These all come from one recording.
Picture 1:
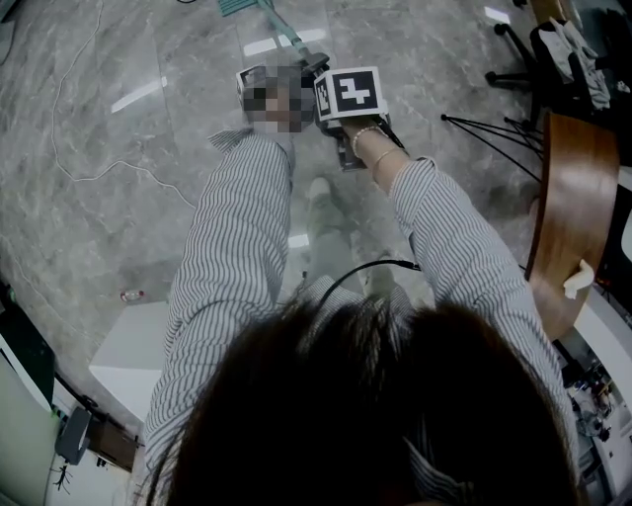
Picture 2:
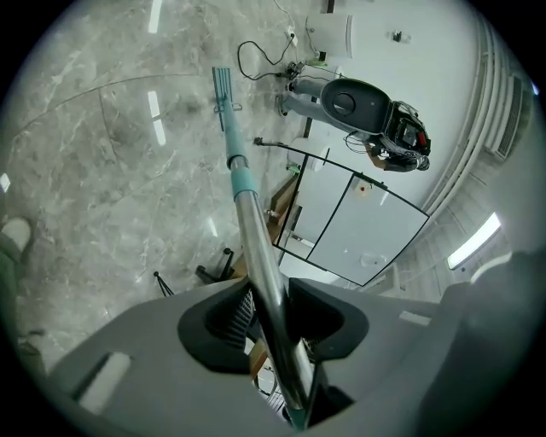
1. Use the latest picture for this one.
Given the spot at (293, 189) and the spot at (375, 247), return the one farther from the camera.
The more distant is the spot at (293, 189).
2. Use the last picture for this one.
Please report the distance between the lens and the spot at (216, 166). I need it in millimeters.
I'd say 737 mm.
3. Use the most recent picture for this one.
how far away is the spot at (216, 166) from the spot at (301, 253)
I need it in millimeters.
Roughly 3801 mm in a straight line.
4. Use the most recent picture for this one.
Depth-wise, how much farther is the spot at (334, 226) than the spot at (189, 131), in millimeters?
About 813 mm.
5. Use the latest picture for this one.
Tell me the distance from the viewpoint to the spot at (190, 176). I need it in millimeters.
Maybe 602 mm.
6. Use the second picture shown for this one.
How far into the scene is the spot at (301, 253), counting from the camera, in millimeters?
Roughly 4007 mm from the viewpoint.
